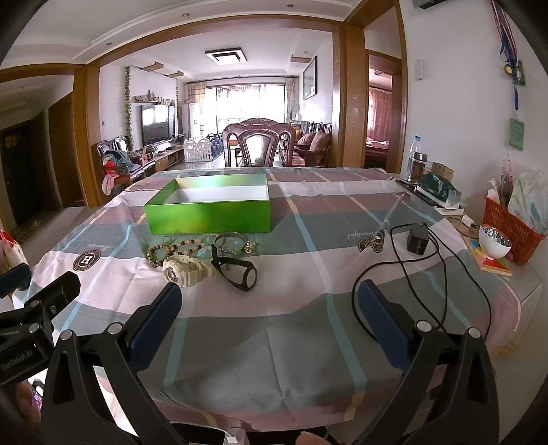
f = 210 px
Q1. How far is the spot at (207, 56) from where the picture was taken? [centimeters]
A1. Approximately 327.1cm.

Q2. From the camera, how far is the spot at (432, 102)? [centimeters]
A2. Close to 72.2cm.

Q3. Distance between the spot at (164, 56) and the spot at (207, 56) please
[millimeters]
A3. The distance is about 959mm.

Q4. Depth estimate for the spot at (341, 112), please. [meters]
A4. About 2.071m from the camera.

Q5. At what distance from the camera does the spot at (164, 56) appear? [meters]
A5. Close to 2.727m.

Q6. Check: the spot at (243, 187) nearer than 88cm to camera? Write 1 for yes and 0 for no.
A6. 1

